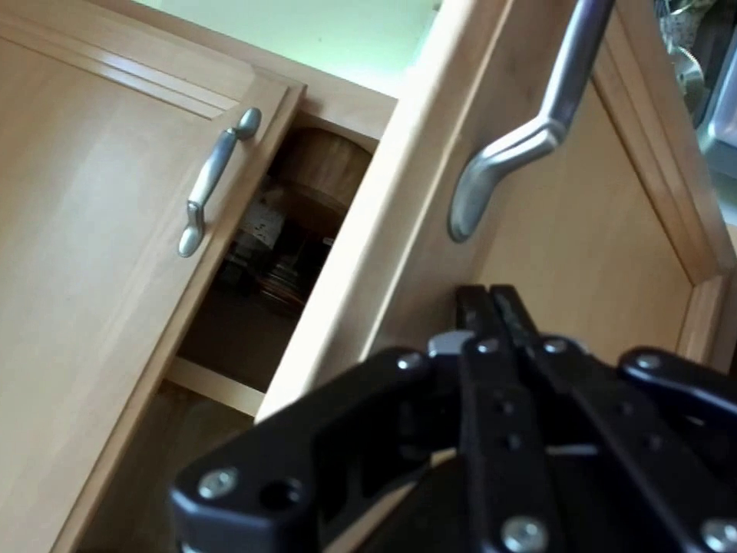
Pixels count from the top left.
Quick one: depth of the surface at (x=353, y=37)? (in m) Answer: 0.856 m
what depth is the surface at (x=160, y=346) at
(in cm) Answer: 40.5 cm
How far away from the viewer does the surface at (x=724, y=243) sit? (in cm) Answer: 38.3 cm
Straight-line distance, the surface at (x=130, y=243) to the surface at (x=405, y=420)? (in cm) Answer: 36.6 cm
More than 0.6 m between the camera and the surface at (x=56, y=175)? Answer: nope
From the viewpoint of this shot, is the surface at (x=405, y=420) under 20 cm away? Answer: yep
